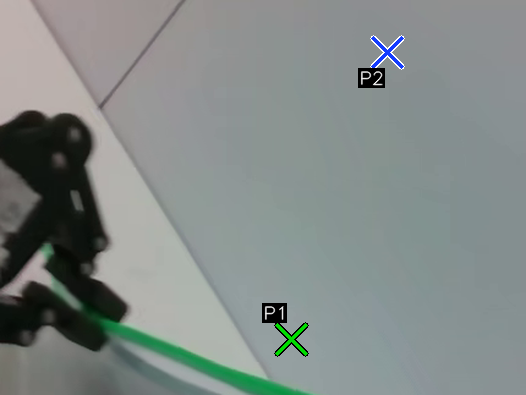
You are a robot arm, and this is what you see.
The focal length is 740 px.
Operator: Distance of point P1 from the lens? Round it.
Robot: 50 cm.
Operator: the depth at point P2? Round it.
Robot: 48 cm.
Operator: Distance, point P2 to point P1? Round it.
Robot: 20 cm.
